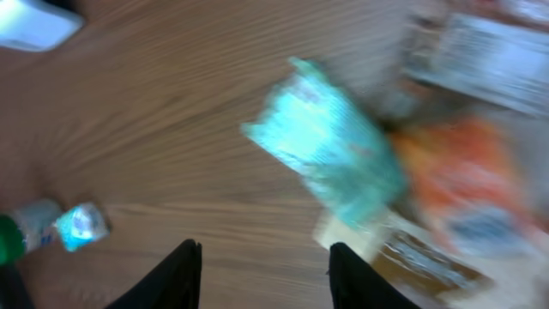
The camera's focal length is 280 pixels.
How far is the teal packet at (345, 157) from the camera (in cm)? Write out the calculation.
Real span: about 12.9 cm
Edges: (271, 91), (393, 200)
Span in pixels = sqrt((393 - 271)^2 + (200 - 91)^2) = 164 px
Depth = focal length * real span / span in pixels = 280 * 12.9 / 164 = 22.0 cm
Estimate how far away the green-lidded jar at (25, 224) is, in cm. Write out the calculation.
Real span: about 6.3 cm
Edges: (19, 208), (35, 249)
Span in pixels = sqrt((35 - 19)^2 + (249 - 208)^2) = 44 px
Depth = focal length * real span / span in pixels = 280 * 6.3 / 44 = 40.1 cm
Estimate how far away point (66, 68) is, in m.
0.34
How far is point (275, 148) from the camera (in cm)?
23.2
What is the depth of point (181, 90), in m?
0.28
